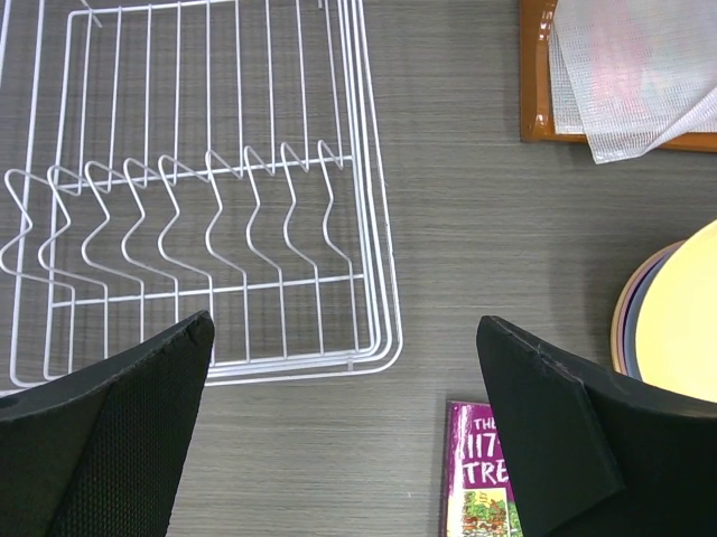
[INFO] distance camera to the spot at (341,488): 14.0 inches
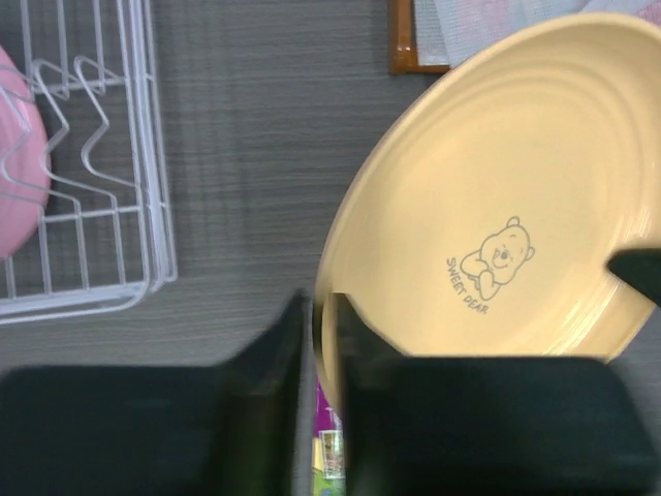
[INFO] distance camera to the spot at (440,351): 7.6 inches
